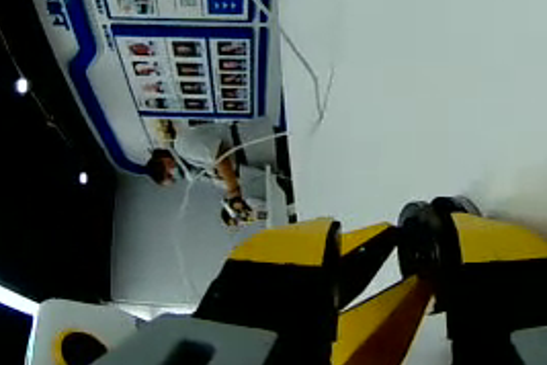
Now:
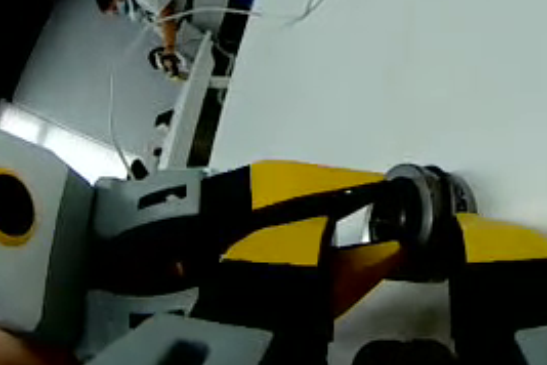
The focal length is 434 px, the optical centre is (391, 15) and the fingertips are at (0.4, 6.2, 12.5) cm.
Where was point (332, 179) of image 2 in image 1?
[357, 239]
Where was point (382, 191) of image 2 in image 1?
[397, 236]
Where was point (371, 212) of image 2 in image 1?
[397, 257]
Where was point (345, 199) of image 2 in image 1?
[371, 253]
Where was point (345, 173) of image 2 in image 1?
[367, 230]
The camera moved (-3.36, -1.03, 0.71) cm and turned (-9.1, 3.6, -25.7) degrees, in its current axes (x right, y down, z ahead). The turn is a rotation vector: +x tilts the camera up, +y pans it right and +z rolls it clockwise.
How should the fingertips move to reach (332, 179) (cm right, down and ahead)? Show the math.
In image 1: (357, 239)
Lens distortion: too large to triangulate
Depth ≈ 14.0 cm
Right of the camera ≈ -2.0 cm
Down from the camera ≈ 5.6 cm
From the fingertips = (right, down, depth) − fingertips = (-2.0, 5.6, 14.0) − (0.4, 6.2, 12.5) = (-2.4, -0.6, 1.5) cm
Would closing now pinch that exact spot? maybe
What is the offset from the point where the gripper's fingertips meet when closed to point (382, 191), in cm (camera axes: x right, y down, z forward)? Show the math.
In image 1: (397, 236)
Lens distortion: too large to triangulate
Depth ≈ 13.8 cm
Right of the camera ≈ -0.3 cm
Down from the camera ≈ 5.9 cm
From the fingertips = (right, down, depth) − fingertips = (-0.3, 5.9, 13.8) − (0.4, 6.2, 12.5) = (-0.7, -0.3, 1.3) cm
Would closing now pinch that exact spot? maybe
